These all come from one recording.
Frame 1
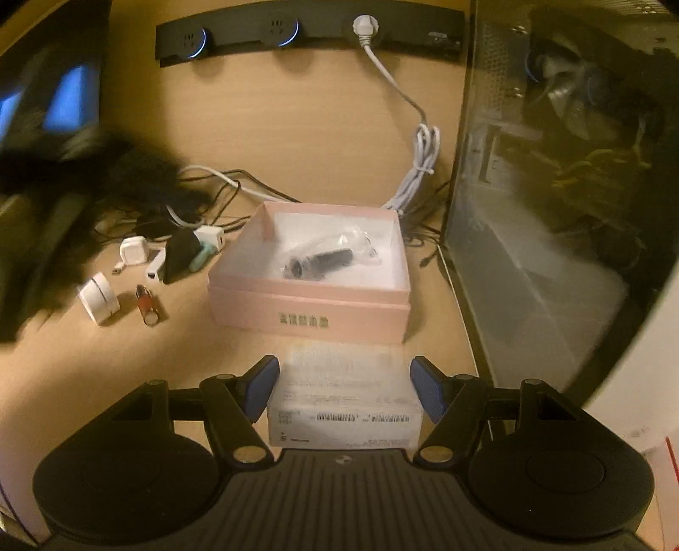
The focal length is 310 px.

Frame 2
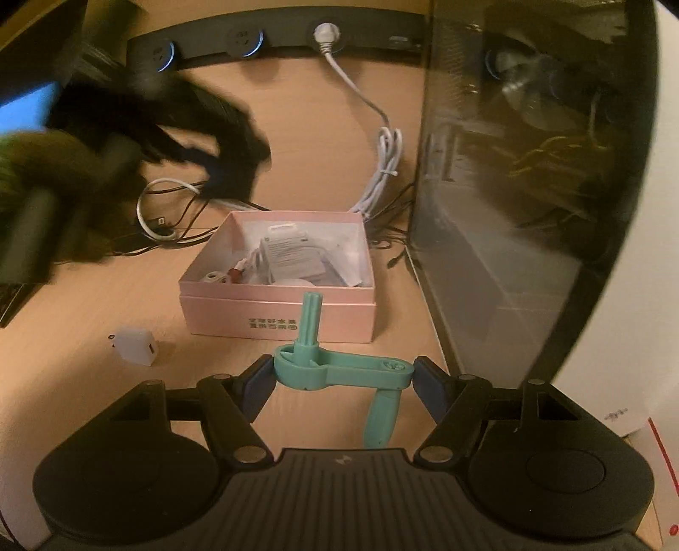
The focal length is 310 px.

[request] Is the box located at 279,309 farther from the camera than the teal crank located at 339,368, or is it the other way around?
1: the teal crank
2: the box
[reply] 2
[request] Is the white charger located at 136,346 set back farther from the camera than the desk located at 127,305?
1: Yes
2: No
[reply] 2
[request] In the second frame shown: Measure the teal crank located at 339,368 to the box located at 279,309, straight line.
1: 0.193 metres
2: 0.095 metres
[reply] 1
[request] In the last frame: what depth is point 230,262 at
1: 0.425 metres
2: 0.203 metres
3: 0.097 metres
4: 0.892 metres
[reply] 1
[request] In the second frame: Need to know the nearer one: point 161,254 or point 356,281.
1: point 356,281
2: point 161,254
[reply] 1
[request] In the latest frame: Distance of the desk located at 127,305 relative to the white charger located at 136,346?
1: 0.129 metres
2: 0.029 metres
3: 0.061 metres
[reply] 1
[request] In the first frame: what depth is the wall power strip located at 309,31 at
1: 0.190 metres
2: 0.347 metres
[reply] 2
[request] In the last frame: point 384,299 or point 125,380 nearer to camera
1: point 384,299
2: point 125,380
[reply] 2
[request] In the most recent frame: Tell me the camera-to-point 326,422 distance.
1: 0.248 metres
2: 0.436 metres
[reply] 1
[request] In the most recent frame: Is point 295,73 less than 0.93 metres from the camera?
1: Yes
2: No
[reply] 1
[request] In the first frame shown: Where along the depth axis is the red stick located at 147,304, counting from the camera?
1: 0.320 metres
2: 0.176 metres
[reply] 1
